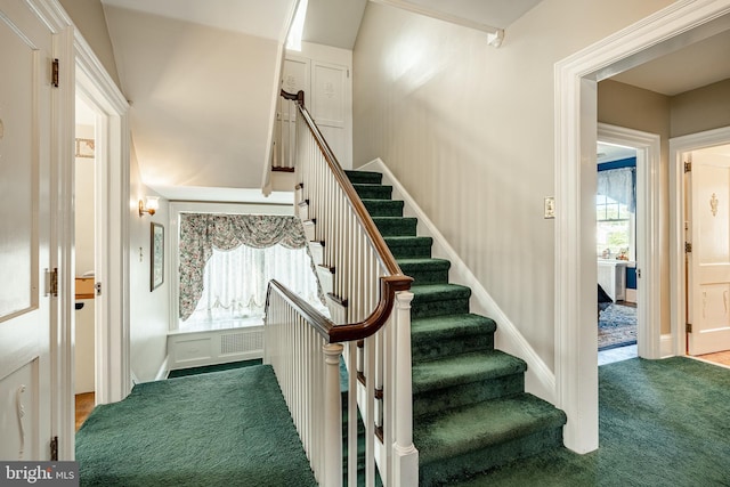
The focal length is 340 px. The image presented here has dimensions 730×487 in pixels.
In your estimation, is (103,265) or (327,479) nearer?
(327,479)

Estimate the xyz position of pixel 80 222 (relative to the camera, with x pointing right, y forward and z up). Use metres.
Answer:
(-2.82, 3.38, 0.20)

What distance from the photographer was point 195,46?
8.14 feet

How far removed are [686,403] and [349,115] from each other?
15.9 ft

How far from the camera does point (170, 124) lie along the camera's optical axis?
2863 mm

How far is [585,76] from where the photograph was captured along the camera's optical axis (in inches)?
75.1

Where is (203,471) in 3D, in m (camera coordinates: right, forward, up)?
(-0.81, 1.71, -1.14)

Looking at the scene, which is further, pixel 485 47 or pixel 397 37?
pixel 397 37

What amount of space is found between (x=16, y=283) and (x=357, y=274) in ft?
4.79

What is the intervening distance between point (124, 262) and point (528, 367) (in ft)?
9.62

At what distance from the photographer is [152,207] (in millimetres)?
3393

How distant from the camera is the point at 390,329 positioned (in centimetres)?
154

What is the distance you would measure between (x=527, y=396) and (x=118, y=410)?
273 cm

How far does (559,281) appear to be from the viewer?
2.00 meters

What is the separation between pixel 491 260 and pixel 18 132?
262cm

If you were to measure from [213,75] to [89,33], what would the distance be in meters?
0.83

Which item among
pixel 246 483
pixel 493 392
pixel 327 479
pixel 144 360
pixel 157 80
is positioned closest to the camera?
pixel 327 479

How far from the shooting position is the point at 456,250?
291 centimetres

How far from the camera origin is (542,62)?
2135 mm

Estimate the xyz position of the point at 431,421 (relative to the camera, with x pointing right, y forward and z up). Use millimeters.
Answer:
(367, 1879, -979)

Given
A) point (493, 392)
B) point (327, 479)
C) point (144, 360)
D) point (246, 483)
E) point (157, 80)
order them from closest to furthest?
1. point (327, 479)
2. point (246, 483)
3. point (493, 392)
4. point (157, 80)
5. point (144, 360)

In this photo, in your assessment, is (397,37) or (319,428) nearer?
(319,428)

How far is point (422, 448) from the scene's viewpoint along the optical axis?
164 cm
